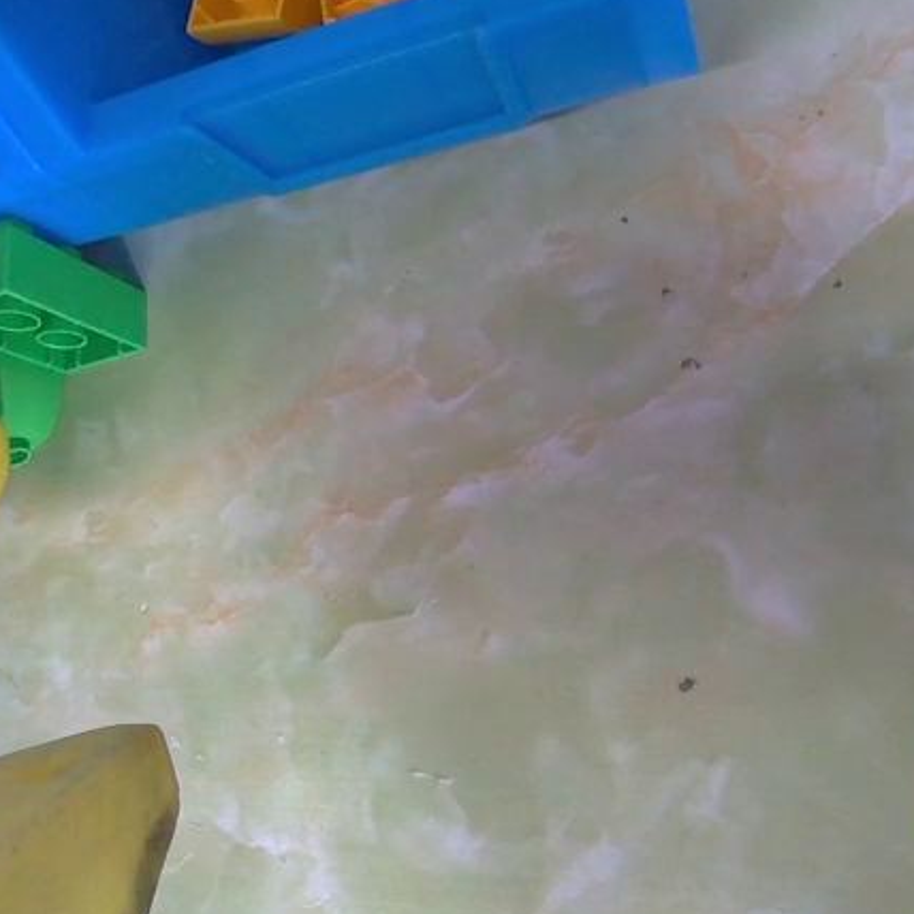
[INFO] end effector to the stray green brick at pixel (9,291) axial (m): 0.13
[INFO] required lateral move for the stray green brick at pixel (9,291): left
